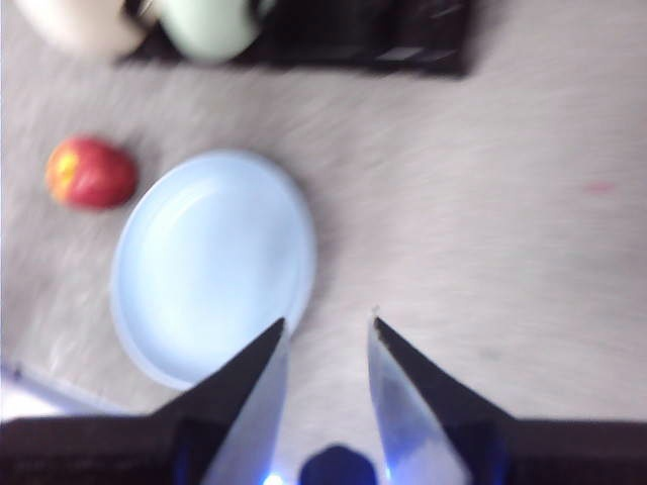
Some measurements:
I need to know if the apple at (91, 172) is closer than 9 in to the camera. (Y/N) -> N
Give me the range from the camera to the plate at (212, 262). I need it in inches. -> Looks like 16.0 in.
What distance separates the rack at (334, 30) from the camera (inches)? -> 15.3 in.
